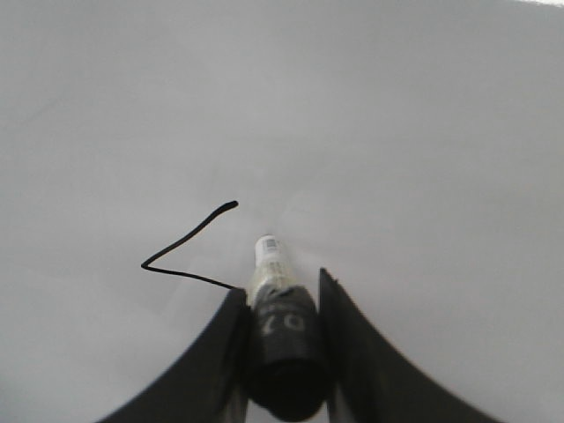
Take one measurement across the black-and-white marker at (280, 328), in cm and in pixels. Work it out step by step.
Real span ~ 1.6 cm
Endpoints: (252, 328), (320, 328)
Span in pixels = 320 - 252 = 68 px
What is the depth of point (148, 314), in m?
0.28
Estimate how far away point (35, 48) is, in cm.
23.5
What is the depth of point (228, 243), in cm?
24.3
